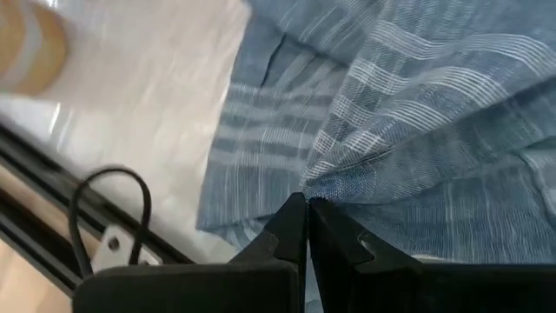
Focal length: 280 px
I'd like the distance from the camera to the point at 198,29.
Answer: 205 mm.
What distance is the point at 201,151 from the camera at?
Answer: 205 mm.
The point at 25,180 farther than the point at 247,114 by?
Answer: 45 mm.
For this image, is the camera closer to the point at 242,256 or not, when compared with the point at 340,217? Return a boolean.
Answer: True
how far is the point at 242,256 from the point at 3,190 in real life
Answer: 302 mm.
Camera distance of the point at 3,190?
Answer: 247 mm.
